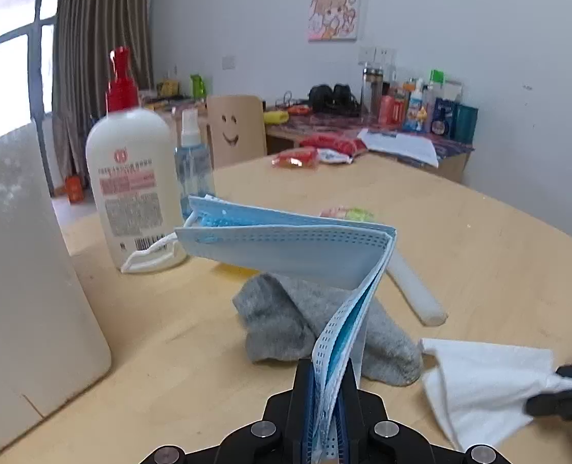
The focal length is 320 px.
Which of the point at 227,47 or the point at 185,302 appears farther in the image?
the point at 227,47

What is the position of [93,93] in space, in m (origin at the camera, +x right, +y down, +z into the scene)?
(-1.990, -1.501, 2.577)

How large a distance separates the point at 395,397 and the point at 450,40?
1243 millimetres

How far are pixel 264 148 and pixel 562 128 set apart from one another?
0.992 m

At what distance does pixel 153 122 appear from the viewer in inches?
8.59

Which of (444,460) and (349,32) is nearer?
(444,460)

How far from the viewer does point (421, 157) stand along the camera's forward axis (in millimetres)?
659

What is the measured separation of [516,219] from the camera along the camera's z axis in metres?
0.401

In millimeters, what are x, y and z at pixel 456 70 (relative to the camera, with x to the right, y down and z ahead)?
(594, -634, 939)

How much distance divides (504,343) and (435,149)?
0.718 m

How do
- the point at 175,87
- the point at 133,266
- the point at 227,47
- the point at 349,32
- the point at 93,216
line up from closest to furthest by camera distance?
the point at 133,266 < the point at 93,216 < the point at 349,32 < the point at 227,47 < the point at 175,87

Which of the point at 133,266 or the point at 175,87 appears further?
the point at 175,87

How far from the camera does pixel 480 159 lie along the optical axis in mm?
982

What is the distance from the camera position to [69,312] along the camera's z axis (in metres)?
0.137

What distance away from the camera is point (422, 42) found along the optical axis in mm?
991

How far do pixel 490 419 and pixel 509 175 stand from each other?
1.085m

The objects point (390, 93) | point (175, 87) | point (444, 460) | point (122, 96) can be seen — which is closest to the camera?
point (444, 460)

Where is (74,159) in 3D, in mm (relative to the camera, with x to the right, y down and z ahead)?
(-2130, -825, 2600)

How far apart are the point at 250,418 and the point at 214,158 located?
117.2 cm

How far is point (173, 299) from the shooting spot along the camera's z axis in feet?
0.768

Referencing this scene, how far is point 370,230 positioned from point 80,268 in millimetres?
295

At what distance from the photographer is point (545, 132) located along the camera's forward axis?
760 millimetres

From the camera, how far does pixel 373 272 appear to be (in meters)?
0.117
